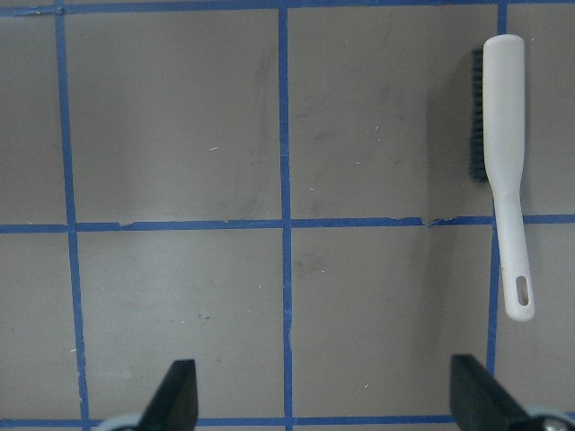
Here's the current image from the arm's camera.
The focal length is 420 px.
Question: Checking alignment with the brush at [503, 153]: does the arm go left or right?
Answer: right

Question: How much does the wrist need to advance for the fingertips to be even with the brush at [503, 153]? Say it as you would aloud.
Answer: twenty-six centimetres

